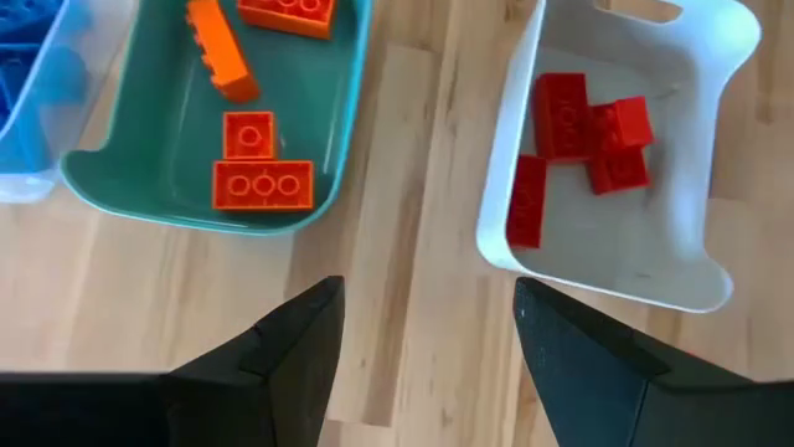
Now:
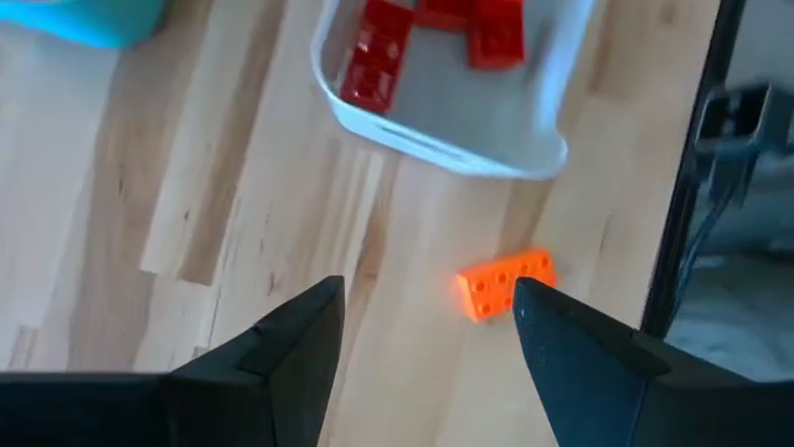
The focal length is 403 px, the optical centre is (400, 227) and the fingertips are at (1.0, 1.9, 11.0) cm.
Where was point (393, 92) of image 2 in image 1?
[540, 234]
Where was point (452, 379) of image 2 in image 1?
out of view
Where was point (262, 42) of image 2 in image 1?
[412, 196]
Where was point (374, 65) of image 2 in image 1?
[519, 212]
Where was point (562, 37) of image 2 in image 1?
[683, 159]
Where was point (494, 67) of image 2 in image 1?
[617, 192]
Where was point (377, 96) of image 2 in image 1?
[529, 242]
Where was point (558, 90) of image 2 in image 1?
[698, 212]
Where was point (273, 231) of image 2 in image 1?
[440, 370]
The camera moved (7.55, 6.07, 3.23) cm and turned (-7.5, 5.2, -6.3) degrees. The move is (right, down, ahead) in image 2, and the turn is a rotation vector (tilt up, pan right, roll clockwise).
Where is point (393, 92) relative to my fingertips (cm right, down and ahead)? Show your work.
Match in image 1: (540, 234)
Lens distortion: small
Corrected for the turn = (540, 234) rotated by (7.5, -5.2, 6.3) degrees = (502, 195)
Shift in x = 502 − 393 = 109 px
Pixels from centre = 502 − 400 = 102 px
Depth = (focal length × move right − pixels from centre × move ahead) ÷ shift = (403 × 7.55 − 102 × 3.23) ÷ 109 = (3042.65 − 329.46) ÷ 109 = 2713.19 ÷ 109 = 24.9 cm
Right of the camera = (x − centre x) × depth ÷ focal length = (393 − 400) × 24.9 ÷ 403 = -0.4 cm
Down from the camera = (y − centre y) × depth ÷ focal length = (92 − 227) × 24.9 ÷ 403 = -8.3 cm
Offset = (right, down, depth) − fingertips = (-0.4, -8.3, 24.9) − (1.0, 1.9, 11.0) = (-1.4, -10.2, 13.9) cm
Is that point where the fingertips would close? no
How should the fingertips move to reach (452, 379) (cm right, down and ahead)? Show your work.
Match in image 1: out of view, so can't triangulate
Estimated depth ≈ 29.1 cm
Right of the camera = (x − centre x) × depth ÷ focal length = (452 − 400) × 29.1 ÷ 403 = 3.8 cm
Down from the camera = (y − centre y) × depth ÷ focal length = (379 − 227) × 29.1 ÷ 403 = 11.0 cm
Offset = (right, down, depth) − fingertips = (3.8, 11.0, 29.1) − (1.0, 1.9, 11.0) = (2.8, 9.1, 18.1) cm
Is that point where the fingertips would close? no
